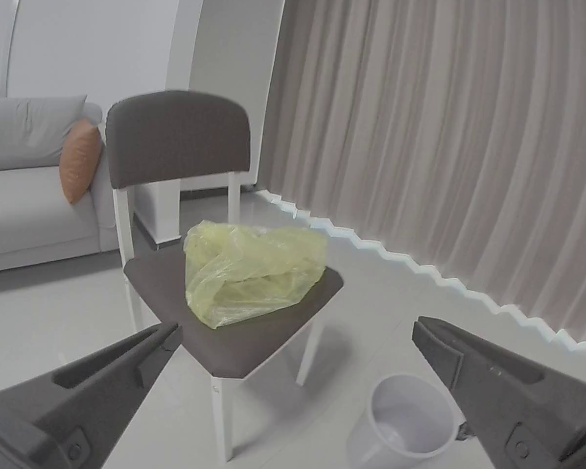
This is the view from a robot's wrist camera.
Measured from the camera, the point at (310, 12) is 1.63 meters away.
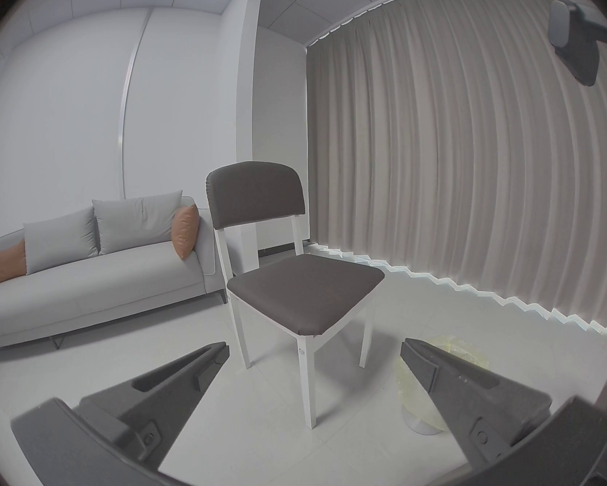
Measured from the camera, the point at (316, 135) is 2.18 meters away.
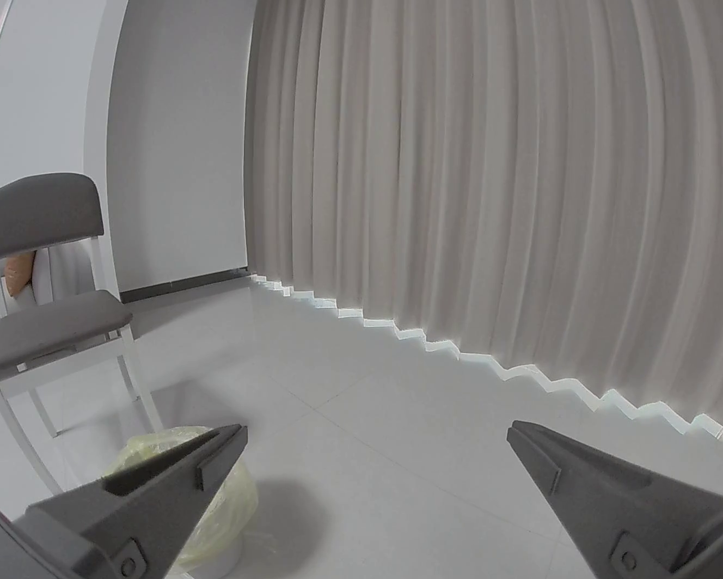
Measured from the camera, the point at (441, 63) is 1.04 meters away.
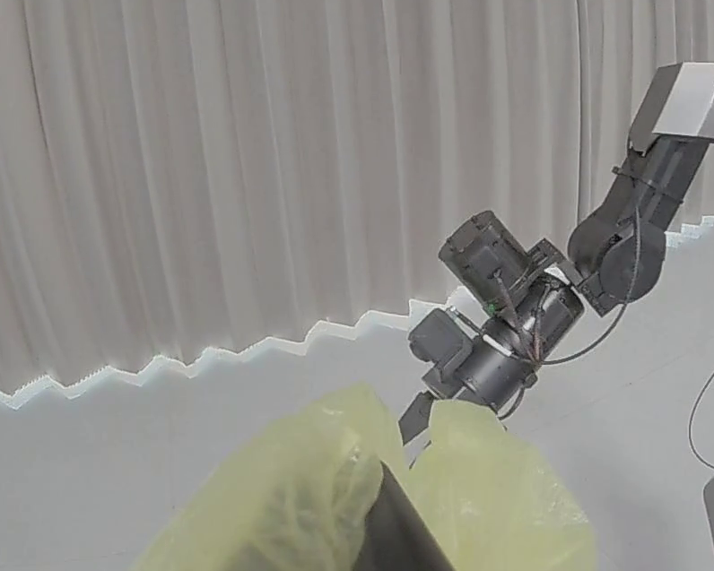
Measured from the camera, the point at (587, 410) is 1.20 meters away.
